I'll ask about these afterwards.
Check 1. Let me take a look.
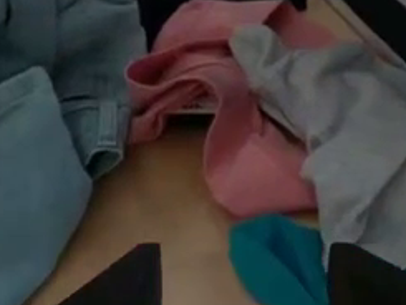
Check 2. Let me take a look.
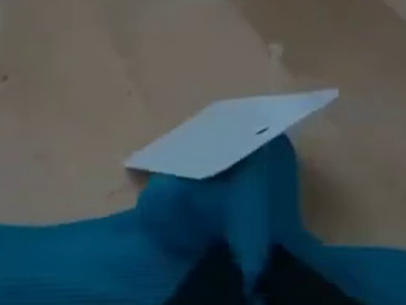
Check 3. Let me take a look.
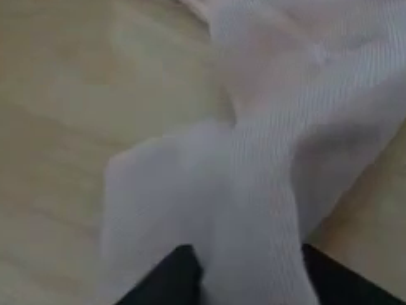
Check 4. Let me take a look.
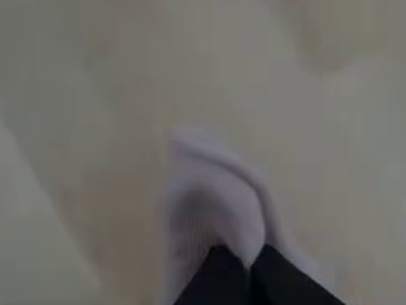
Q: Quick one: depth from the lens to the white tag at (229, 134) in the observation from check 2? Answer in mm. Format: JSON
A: {"estimate_mm": 124}
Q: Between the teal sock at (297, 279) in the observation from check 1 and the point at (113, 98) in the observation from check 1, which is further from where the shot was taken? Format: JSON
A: {"estimate": "point at (113, 98) in the observation from check 1"}
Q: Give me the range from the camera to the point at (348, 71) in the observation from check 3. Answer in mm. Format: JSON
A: {"estimate_mm": 108}
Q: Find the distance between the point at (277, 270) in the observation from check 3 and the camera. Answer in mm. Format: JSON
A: {"estimate_mm": 87}
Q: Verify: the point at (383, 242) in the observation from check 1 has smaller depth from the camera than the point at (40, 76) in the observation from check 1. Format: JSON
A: {"estimate": true}
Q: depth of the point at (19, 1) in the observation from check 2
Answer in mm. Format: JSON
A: {"estimate_mm": 188}
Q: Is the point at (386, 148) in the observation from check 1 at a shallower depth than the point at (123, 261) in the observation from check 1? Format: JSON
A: {"estimate": false}
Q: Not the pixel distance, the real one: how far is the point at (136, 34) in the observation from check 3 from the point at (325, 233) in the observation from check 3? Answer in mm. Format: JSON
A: {"estimate_mm": 67}
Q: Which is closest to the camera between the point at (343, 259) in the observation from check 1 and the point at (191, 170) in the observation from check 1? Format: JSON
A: {"estimate": "point at (343, 259) in the observation from check 1"}
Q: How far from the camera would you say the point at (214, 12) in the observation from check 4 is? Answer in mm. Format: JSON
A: {"estimate_mm": 245}
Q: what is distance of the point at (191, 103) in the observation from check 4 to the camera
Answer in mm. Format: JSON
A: {"estimate_mm": 243}
